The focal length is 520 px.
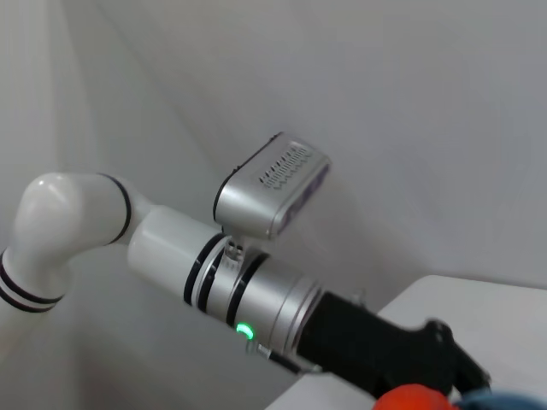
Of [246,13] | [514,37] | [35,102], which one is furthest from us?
[35,102]

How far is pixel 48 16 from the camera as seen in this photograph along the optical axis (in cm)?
114.3

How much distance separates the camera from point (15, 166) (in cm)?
124.3

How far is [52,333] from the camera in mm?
1456

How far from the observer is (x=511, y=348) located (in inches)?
24.37

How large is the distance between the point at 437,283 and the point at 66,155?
2.926 ft

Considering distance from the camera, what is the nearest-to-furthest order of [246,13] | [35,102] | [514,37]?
[514,37], [246,13], [35,102]

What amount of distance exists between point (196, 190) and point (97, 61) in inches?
14.76

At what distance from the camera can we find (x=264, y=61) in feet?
3.018

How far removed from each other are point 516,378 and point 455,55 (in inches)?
14.22

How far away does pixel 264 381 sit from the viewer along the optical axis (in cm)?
149.6

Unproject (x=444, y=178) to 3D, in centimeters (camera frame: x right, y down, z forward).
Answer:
(23.1, -3.8, 73.0)

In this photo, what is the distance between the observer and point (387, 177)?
2.746 ft

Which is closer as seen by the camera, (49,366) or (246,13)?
(246,13)

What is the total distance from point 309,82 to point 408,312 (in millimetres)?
412

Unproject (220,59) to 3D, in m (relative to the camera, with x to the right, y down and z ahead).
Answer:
(-0.120, -0.297, 1.050)

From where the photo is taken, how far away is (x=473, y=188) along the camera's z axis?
0.693 meters

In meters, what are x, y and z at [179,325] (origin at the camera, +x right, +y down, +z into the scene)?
(-0.277, 0.331, 1.437)

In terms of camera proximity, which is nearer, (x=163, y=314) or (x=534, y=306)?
(x=534, y=306)

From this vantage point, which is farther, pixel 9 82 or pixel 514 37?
pixel 9 82

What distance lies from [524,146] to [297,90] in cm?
41.9

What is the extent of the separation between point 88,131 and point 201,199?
312 mm

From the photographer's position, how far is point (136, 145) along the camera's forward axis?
1.250 metres
